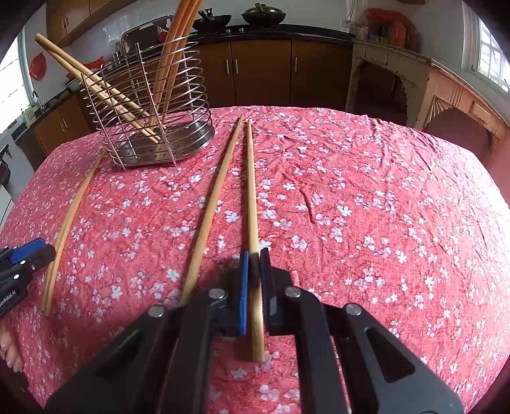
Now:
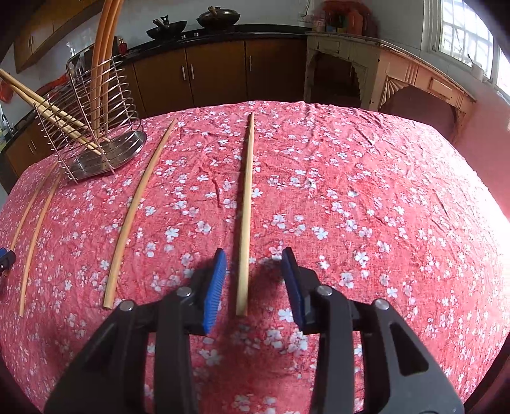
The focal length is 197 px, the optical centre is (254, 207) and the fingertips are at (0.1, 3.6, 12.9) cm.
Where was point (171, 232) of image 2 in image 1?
[263, 245]
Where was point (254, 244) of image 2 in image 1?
[350, 265]
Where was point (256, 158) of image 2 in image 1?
[339, 172]
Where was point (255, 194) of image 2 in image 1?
[345, 212]
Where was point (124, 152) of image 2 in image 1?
[191, 143]
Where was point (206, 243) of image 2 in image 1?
[304, 261]
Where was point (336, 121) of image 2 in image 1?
[399, 141]
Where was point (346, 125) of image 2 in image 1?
[408, 147]
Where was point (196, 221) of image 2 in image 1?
[290, 235]
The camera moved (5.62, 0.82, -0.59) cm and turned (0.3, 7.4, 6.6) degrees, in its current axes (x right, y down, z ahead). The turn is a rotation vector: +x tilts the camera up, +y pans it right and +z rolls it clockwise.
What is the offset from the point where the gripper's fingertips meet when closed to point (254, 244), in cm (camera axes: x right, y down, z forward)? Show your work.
In image 1: (350, 265)
Lens distortion: too large to triangulate
Depth ~ 13.7 cm
Right of the camera = (x - centre x) * depth / focal length = (254 - 254) * 13.7 / 197 = 0.0 cm
Down from the camera = (y - centre y) * depth / focal length = (244 - 207) * 13.7 / 197 = 2.6 cm
From the fingertips = (right, down, depth) - fingertips = (0.0, 2.6, 13.7) - (0.1, 3.6, 12.9) = (-0.1, -1.0, 0.8) cm
Would closing now pinch that exact spot? maybe
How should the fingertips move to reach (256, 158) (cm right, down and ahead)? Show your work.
In image 1: (339, 172)
Lens distortion: too large to triangulate
Depth ~ 20.2 cm
Right of the camera ~ 0.2 cm
Down from the camera ~ -5.2 cm
From the fingertips = (right, down, depth) - fingertips = (0.2, -5.2, 20.2) - (0.1, 3.6, 12.9) = (0.1, -8.8, 7.3) cm
Would closing now pinch that exact spot? no
